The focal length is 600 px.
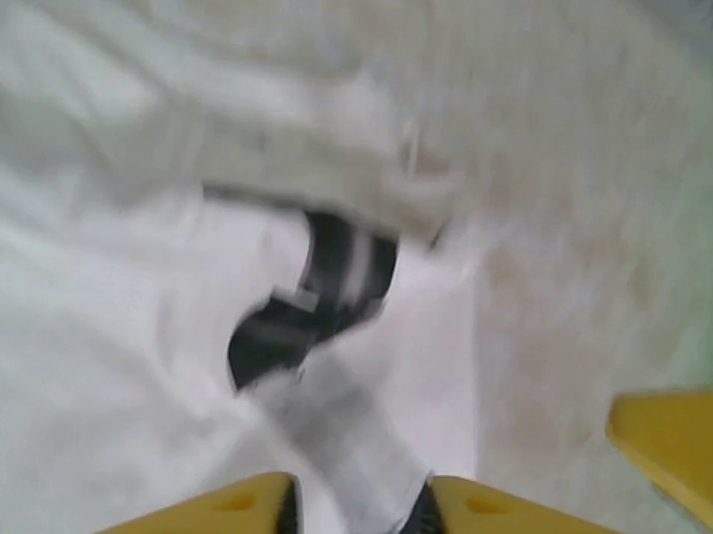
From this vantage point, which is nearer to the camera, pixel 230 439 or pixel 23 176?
pixel 23 176

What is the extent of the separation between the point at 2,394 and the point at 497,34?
0.342 meters

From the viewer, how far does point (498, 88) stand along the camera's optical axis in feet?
1.264

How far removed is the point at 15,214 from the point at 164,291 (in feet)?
0.185

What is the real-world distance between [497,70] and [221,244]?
25.2cm

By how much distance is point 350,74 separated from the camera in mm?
316

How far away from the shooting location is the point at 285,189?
0.294m

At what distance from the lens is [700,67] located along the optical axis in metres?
0.536

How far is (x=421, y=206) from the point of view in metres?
0.342

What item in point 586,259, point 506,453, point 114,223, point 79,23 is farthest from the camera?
point 586,259

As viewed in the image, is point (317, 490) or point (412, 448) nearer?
point (317, 490)

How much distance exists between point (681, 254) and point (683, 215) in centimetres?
3.4

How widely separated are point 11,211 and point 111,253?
35 mm

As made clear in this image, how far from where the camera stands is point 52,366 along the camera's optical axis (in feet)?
0.691

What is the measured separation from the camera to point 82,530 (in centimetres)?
20.6

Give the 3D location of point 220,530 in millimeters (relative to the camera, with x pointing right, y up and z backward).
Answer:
(-17, -32, -71)

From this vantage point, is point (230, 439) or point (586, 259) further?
point (586, 259)

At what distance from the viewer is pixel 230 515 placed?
75 millimetres

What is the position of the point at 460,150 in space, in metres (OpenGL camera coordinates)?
(0.063, 0.070, -0.363)

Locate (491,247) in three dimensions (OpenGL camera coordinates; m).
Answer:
(0.084, 0.012, -0.373)

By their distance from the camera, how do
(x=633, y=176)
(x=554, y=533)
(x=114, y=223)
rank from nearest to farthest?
(x=554, y=533) < (x=114, y=223) < (x=633, y=176)

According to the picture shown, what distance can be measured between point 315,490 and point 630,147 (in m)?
0.370

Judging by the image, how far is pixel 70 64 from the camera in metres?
0.221
